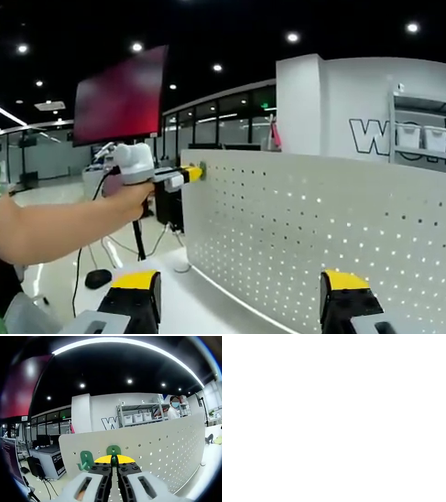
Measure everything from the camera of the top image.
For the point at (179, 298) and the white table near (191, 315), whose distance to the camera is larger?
the point at (179, 298)
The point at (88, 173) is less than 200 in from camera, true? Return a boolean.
true
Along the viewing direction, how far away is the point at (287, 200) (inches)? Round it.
roughly 11 in
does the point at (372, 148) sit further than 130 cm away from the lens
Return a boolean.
true
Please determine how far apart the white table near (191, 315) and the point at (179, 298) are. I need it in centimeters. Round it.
roughly 7 cm
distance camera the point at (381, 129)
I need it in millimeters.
roughly 1848 mm
